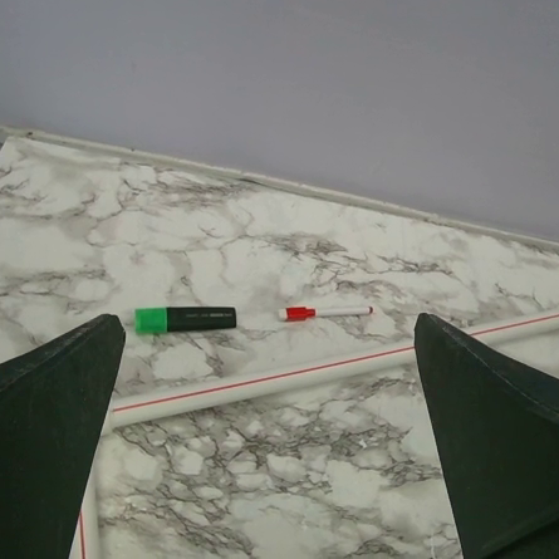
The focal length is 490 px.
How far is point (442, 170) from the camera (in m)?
0.615
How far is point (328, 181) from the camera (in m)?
0.653
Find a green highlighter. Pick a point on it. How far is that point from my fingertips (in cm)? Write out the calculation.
Where the fingertips would meet: at (268, 326), depth ≈ 14.9 cm
Green highlighter: at (156, 320), depth ≈ 50.0 cm
Ahead = object depth − fingertip depth = 50.0 − 14.9 = 35.1 cm
Right of the fingertips ≈ -13.0 cm
Down from the fingertips ≈ 3.9 cm
Distance = √(ahead² + right² + down²) = √(35.1² + (-13.0)² + 3.9²) = 37.6 cm
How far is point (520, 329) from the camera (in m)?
0.581
